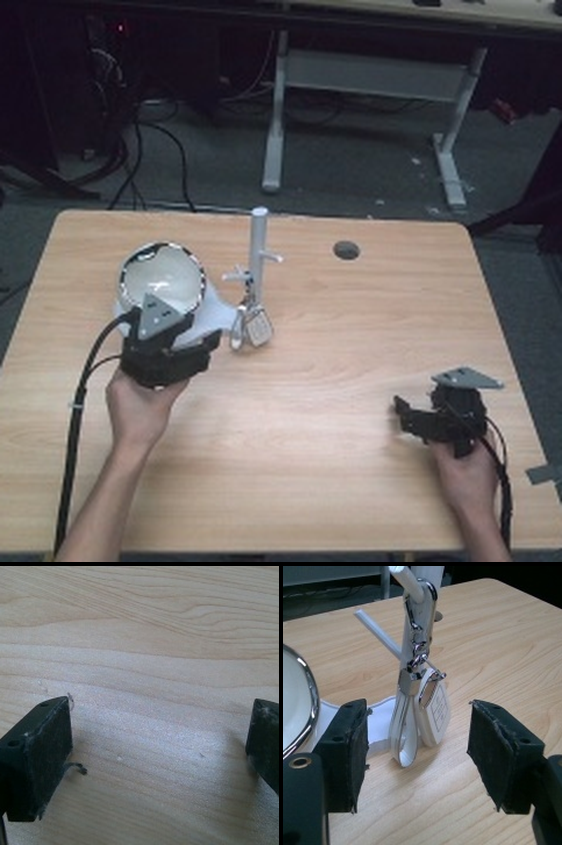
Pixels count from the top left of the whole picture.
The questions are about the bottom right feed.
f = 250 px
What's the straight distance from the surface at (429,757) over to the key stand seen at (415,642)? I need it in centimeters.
11.2 centimeters.
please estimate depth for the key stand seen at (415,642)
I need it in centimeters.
17.4 centimeters.
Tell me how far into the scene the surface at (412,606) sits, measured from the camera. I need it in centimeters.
16.0 centimeters.
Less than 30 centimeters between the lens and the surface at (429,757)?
Yep.
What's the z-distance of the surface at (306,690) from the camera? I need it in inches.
6.9 inches.
